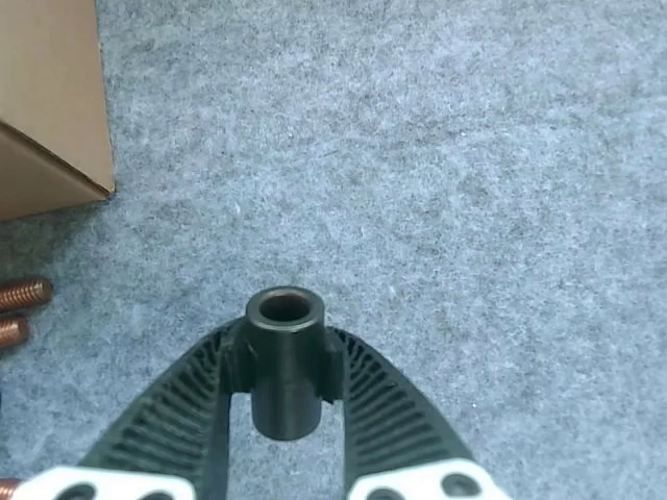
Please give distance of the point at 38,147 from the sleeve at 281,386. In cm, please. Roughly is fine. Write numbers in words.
Ten centimetres.
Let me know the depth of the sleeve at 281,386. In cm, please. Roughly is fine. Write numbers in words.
Eleven centimetres.
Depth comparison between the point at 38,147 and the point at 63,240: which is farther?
The point at 63,240.
